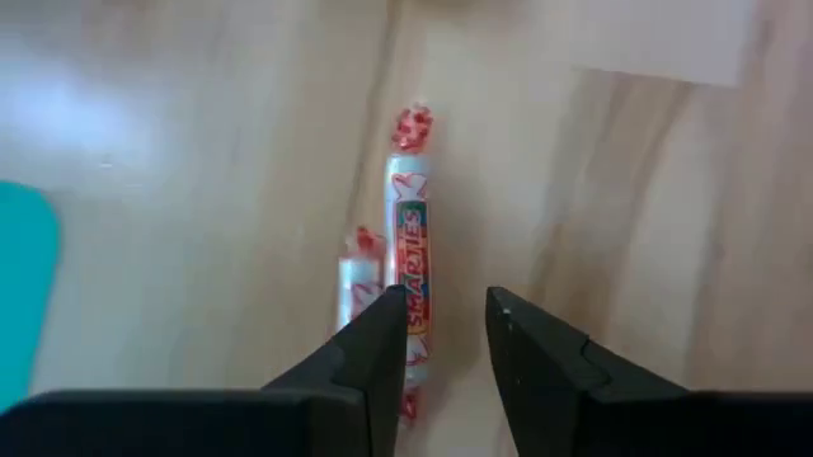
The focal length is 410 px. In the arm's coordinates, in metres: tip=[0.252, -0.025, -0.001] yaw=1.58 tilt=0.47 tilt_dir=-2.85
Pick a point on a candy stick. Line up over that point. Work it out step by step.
Candy stick: at (409, 274)
Going straight down, the gripper lands at: (450, 301)
Error right in the picture ≈ -0.011 m
Error up in the picture ≈ 0.008 m
Picture right, in the arm's axes = (cos(yaw), sin(yaw)) = (cos(1.58), sin(1.58)) = (-0.009, 1.000)
Picture up, in the arm's axes = (-sin(yaw), cos(yaw)) = (-1.000, -0.009)
Move = error right × picture right + error up × picture up = -0.011 × (-0.009, 1.000) + 0.008 × (-1.000, -0.009) = (-0.008, -0.011) m
Target = tip + move = (0.252, -0.025) + (-0.008, -0.011) = (0.244, -0.036) m
Distance to move = √((-0.008)² + (-0.011)²) = 0.014 m
Lined up before moving (within 0.02 m)? 0.014 < 0.02, so yes
